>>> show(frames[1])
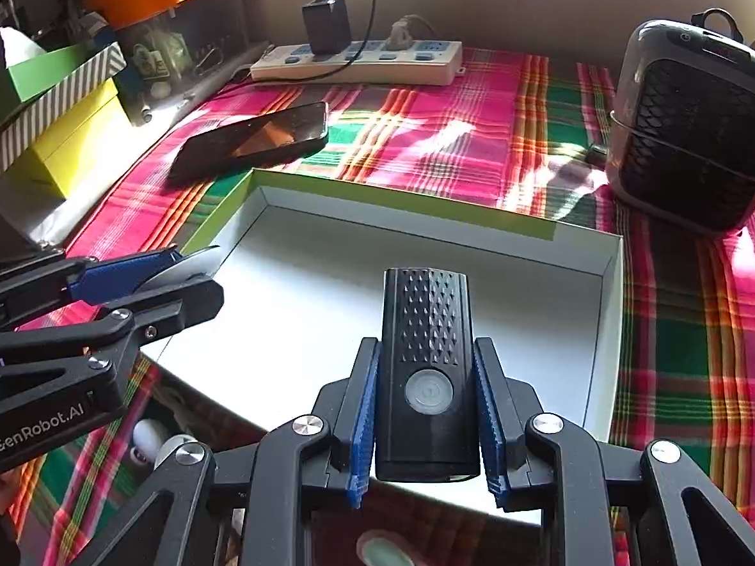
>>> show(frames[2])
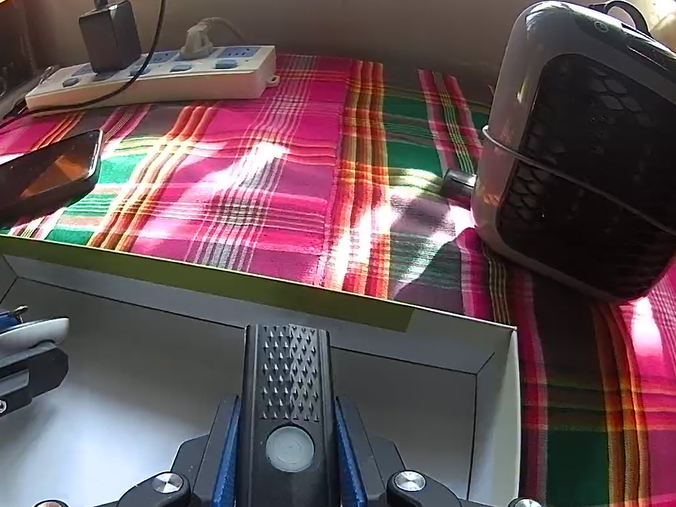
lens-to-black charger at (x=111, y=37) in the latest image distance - 27.6 cm
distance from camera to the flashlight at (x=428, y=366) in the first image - 10.4 cm
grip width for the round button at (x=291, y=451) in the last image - 1.3 cm
